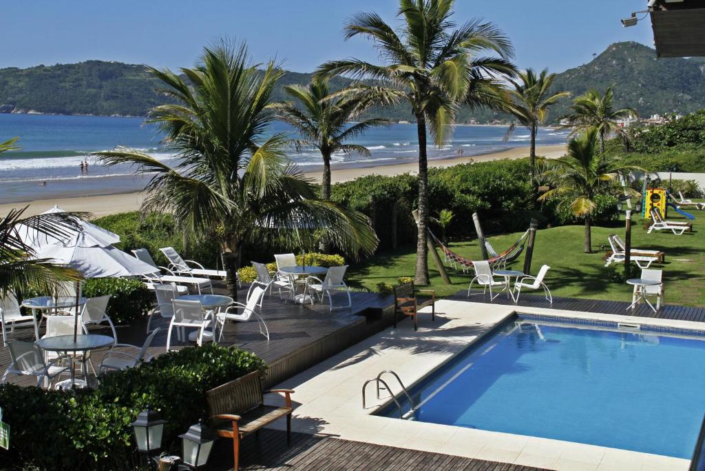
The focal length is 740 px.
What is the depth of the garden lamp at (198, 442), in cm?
547.3
